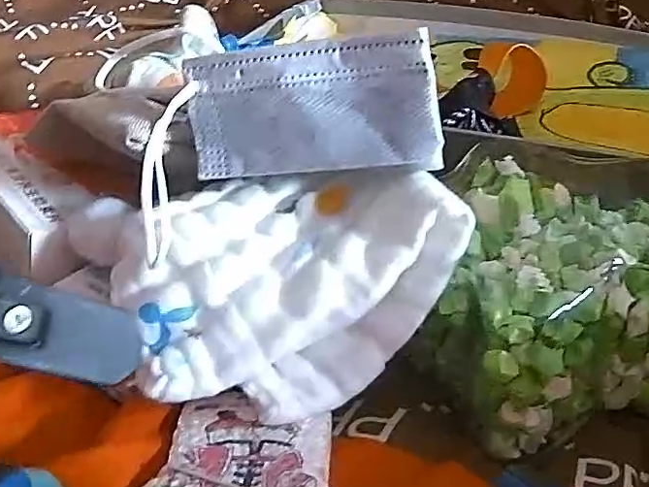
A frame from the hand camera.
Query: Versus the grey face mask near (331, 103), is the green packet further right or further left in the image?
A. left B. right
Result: B.
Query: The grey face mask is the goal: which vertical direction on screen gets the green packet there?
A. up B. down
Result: A.
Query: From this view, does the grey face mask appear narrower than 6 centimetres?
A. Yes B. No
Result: A.
